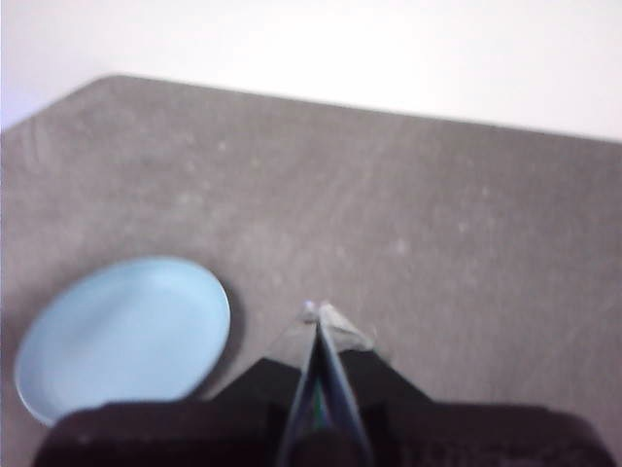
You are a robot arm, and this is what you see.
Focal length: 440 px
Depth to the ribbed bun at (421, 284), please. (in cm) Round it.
Not visible.
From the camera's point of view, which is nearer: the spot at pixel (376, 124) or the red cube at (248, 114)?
Not found.
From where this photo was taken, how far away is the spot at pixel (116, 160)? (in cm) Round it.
72 cm.
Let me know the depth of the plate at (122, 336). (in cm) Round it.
45 cm.
